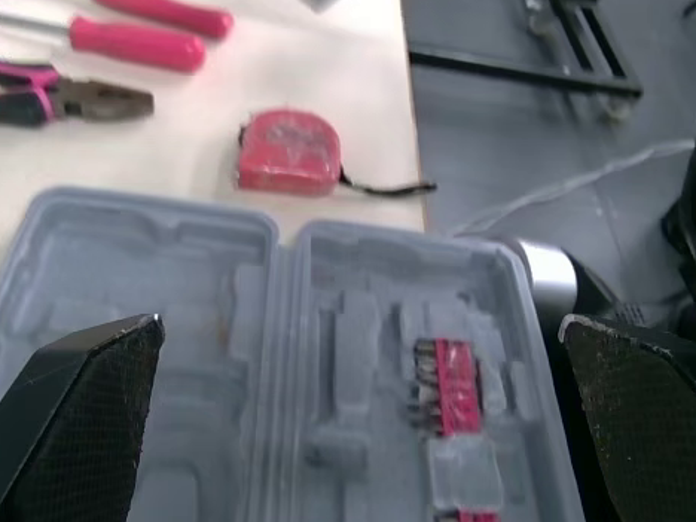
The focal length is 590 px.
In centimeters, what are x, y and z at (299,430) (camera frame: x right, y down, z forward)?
(-1.9, 6.8, 22.9)

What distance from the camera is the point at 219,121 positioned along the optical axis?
371 mm

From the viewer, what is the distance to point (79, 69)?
1.213ft

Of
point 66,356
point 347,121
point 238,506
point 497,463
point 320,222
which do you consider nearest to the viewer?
point 66,356

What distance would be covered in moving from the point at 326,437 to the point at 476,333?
94mm

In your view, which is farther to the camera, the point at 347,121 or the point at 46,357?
the point at 347,121

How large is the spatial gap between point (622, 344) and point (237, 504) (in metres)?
0.17

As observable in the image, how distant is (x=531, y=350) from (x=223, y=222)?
6.35 inches

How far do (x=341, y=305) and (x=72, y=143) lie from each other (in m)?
0.19

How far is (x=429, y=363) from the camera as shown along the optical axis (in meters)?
0.27

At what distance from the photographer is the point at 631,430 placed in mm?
83

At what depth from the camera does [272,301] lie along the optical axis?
0.27m

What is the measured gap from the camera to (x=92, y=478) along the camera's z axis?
0.222 feet

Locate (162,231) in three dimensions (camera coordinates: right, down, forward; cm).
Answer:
(-9.2, -1.5, 28.5)

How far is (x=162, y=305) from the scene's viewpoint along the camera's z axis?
0.875 ft

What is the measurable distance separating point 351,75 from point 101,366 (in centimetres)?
39.0

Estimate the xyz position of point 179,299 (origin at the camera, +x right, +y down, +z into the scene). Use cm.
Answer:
(-8.0, 1.8, 27.1)

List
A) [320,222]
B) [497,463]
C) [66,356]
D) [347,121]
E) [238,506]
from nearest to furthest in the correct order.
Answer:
[66,356]
[238,506]
[497,463]
[320,222]
[347,121]

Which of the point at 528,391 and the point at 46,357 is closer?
the point at 46,357

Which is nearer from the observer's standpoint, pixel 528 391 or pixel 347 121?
pixel 528 391

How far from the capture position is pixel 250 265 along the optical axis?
0.28m

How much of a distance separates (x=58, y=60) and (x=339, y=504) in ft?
1.07

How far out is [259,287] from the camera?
0.891 feet
